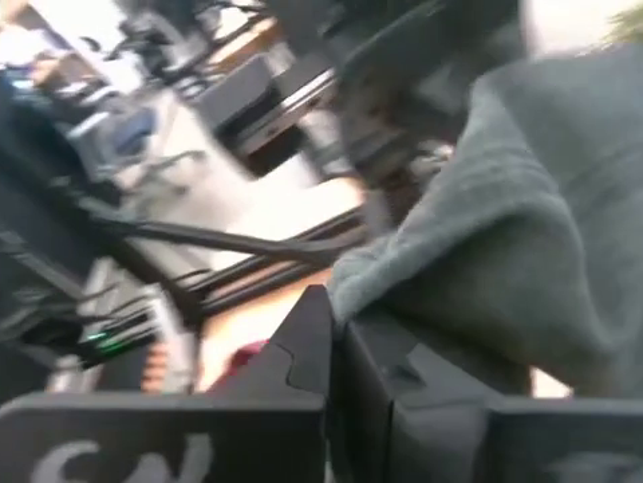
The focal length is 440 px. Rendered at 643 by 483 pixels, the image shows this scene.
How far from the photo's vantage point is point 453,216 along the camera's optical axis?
0.324 feet

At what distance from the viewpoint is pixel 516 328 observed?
0.340 feet

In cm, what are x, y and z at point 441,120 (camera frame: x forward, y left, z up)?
(18.0, -4.8, 4.9)

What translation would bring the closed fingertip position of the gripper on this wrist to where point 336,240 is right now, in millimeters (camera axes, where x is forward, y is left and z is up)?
(496, -18, 19)

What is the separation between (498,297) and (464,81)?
10.4 cm

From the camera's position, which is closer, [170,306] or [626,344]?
[626,344]

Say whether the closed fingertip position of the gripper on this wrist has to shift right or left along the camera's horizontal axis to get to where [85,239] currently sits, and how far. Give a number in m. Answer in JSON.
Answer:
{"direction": "left", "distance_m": 0.312}

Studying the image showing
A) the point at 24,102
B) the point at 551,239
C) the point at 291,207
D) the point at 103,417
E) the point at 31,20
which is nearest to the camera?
the point at 103,417

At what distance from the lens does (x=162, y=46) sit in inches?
68.92

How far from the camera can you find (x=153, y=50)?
171.3 centimetres

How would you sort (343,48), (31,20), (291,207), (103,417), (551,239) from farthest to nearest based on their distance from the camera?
(31,20)
(291,207)
(343,48)
(551,239)
(103,417)

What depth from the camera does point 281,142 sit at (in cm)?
20.4

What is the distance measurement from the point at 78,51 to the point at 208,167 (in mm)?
1565

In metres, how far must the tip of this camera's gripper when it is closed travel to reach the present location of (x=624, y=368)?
0.07

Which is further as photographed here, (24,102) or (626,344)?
(24,102)

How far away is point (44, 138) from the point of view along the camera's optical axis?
8.123 feet

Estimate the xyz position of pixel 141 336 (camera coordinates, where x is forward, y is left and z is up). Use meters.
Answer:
(0.711, 0.303, -0.159)

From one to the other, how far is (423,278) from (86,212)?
533mm

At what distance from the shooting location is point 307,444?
0.115ft

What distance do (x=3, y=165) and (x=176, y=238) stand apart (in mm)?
214

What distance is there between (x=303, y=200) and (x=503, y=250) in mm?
648

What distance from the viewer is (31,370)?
2.05 meters

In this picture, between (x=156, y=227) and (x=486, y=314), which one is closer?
(x=486, y=314)

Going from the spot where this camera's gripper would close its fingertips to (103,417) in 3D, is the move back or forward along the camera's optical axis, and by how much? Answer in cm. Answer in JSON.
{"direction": "back", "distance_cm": 7.7}

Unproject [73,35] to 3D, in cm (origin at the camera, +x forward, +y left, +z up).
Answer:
(333.1, 200.0, 165.8)

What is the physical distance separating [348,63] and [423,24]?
0.099 ft

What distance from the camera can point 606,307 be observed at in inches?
4.50
